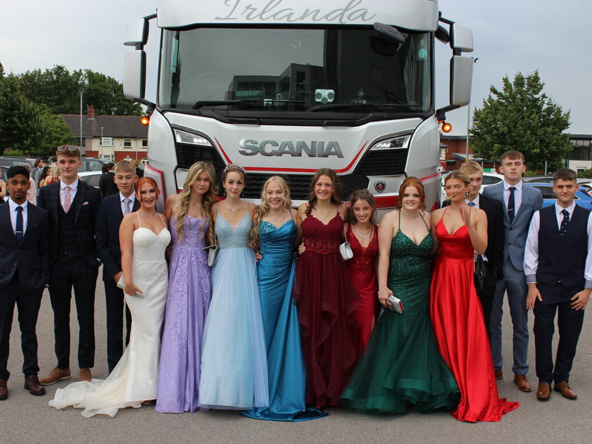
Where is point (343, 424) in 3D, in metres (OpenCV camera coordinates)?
(0.34, 1.45, 4.37)

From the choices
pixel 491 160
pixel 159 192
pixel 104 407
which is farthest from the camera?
pixel 491 160

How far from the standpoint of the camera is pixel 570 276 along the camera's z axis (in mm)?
4973

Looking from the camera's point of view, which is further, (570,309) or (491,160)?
(491,160)

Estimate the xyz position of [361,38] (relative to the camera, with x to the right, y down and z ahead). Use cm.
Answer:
(63, -175, 583)

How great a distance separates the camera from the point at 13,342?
6330mm

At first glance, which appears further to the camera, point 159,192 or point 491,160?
point 491,160

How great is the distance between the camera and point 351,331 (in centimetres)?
486

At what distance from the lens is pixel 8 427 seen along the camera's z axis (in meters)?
4.18

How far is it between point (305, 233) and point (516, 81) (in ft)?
129

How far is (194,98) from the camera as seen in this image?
5.79 metres

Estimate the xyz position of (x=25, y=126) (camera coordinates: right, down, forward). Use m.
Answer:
(-16.36, -5.77, 36.41)

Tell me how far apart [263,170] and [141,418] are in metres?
2.36

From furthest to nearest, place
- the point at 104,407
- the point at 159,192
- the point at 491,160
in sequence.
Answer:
the point at 491,160
the point at 159,192
the point at 104,407

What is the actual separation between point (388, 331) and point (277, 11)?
10.3 feet

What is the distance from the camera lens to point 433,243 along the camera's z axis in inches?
197

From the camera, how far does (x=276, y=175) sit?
5523mm

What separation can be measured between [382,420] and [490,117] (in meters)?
39.0

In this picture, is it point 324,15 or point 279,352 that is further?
point 324,15

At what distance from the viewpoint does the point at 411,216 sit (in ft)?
16.4

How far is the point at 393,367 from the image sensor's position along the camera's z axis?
4.61m

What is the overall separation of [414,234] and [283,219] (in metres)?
1.07

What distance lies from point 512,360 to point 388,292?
210 cm
